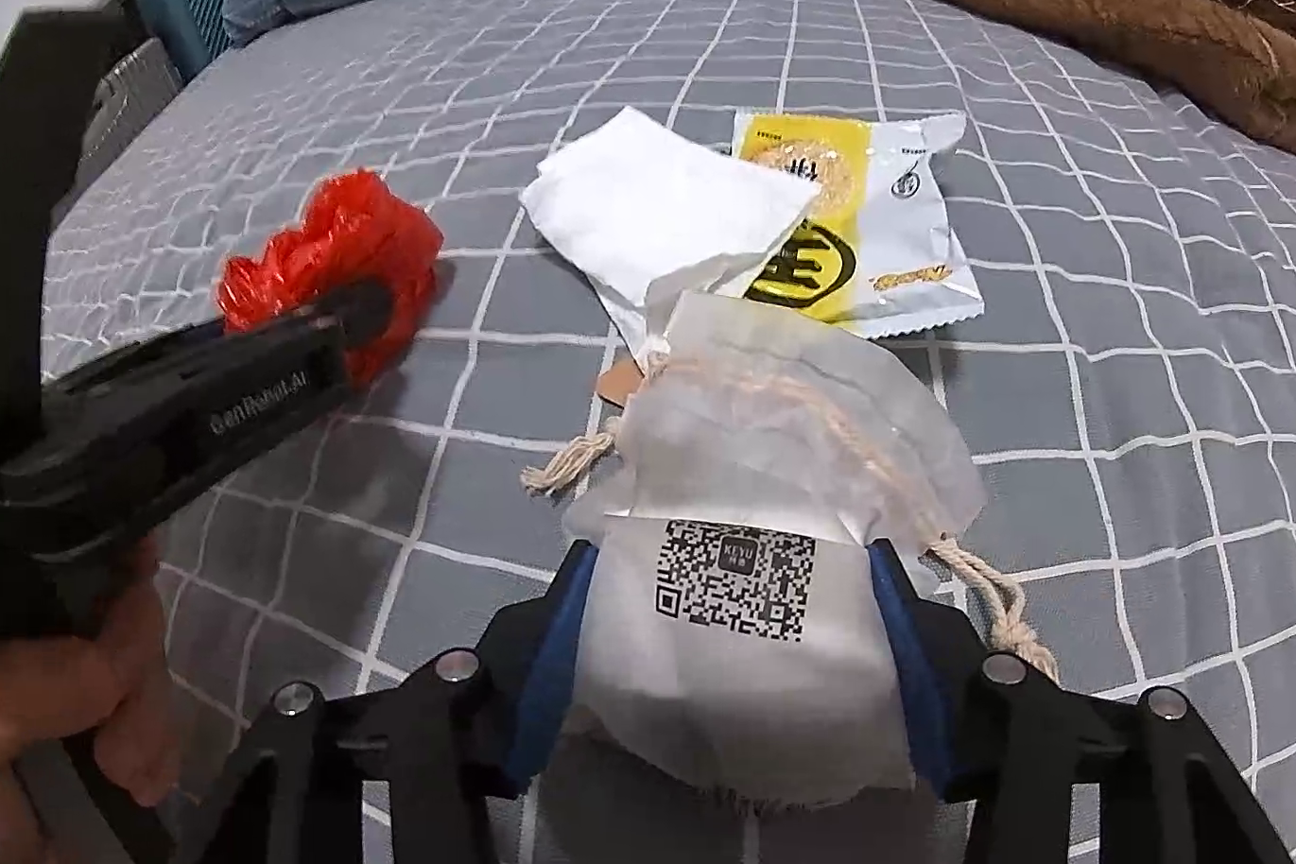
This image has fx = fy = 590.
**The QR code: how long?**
about 2.6 centimeters

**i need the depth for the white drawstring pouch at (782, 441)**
about 12.0 centimeters

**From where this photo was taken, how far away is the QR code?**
about 9.8 centimeters

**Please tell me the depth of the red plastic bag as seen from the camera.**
about 14.0 centimeters

